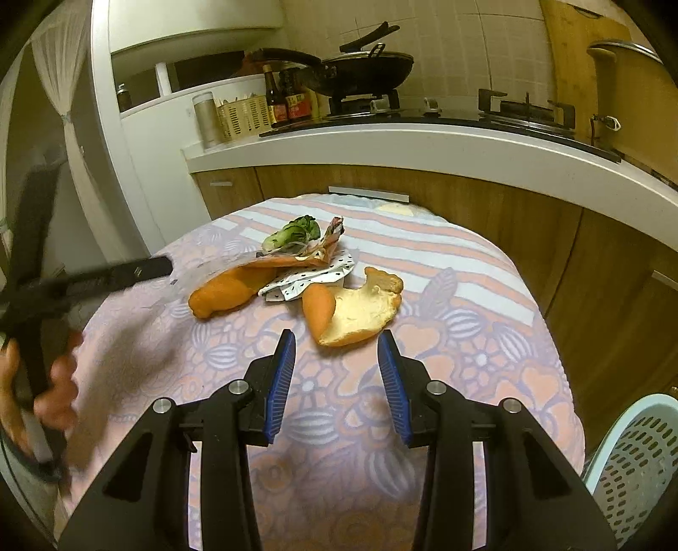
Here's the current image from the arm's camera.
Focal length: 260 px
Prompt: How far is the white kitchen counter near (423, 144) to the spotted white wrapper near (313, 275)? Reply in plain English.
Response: Just about 8 inches.

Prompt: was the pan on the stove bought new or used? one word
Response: Unknown

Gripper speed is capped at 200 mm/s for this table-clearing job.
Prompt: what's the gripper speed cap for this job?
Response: 200 mm/s

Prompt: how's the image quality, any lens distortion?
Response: Strong fisheye distortion with dark corners, but the table area is reasonably clear.

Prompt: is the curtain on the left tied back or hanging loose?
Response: tied back

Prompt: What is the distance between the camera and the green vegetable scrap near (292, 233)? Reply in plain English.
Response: Depth: 10 inches.

